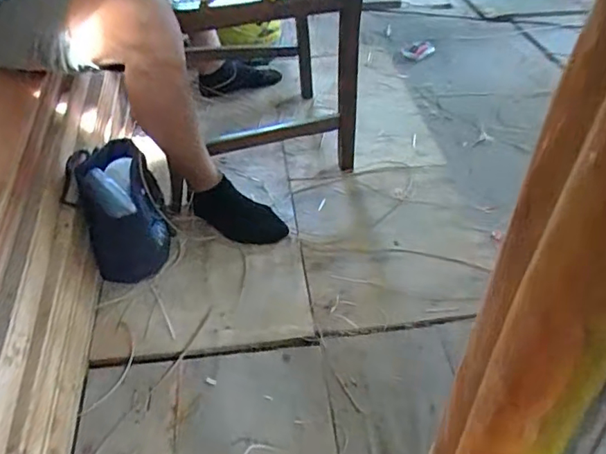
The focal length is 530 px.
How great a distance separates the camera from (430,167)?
4.305ft

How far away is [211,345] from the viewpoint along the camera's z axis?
941mm

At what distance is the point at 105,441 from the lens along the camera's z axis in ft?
2.675

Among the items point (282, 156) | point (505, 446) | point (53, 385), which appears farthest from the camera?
point (282, 156)

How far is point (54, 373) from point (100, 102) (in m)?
0.724

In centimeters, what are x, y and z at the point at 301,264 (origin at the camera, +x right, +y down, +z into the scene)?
(-0.3, 7.3, 105.3)

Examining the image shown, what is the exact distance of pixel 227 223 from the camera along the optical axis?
1166 millimetres

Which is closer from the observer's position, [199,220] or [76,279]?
[76,279]

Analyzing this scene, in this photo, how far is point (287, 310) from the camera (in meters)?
0.975

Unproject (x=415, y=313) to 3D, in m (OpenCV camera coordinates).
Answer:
(0.208, 0.159, 0.984)

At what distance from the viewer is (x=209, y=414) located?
838 millimetres

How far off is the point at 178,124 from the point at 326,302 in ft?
1.380

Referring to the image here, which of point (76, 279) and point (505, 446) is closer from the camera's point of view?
point (505, 446)

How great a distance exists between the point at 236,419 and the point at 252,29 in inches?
47.08

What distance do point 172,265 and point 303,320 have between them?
302 millimetres

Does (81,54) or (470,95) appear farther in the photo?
(470,95)

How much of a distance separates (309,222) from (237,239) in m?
0.162

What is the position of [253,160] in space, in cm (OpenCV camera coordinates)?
(-12.3, -16.5, 131.6)

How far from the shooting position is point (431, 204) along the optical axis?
1.219 metres

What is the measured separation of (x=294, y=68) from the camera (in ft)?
5.098

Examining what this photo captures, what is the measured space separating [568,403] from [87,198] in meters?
0.996

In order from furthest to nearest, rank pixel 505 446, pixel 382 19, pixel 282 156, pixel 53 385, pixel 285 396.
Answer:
1. pixel 382 19
2. pixel 282 156
3. pixel 285 396
4. pixel 53 385
5. pixel 505 446

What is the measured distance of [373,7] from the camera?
6.940 feet
